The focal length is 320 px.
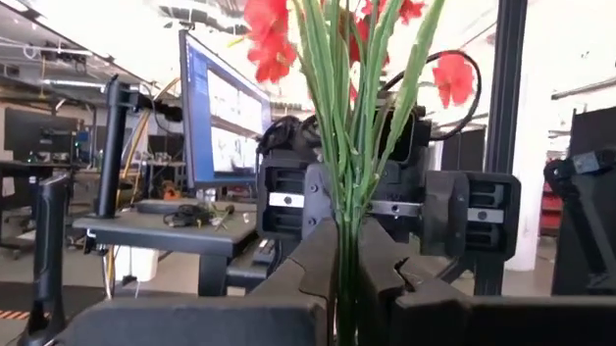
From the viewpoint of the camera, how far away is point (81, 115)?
4.457 m

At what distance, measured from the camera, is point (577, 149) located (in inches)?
90.32

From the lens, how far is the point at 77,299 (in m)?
2.369

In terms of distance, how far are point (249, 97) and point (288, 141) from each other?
0.787 metres

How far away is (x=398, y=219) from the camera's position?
0.228m

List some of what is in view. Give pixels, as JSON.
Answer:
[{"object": "red blossoms", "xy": [273, 41]}]

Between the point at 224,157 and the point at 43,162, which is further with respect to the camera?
the point at 43,162

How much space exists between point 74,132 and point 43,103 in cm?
107.8

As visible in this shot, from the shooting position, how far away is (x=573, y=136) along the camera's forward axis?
2.357 m

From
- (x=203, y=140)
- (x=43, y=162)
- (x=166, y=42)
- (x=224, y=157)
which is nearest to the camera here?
(x=203, y=140)

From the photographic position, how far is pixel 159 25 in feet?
11.880

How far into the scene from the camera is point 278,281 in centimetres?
6.4

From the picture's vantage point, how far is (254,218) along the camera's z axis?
42.14 inches

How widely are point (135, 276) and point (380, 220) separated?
3.261 metres

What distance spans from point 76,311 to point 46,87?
3.542 m

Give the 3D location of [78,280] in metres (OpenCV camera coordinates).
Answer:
(-1.968, 0.927, 2.699)

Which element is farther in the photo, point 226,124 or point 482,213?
point 226,124

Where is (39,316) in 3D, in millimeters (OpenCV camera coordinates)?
(-1595, 851, 1868)
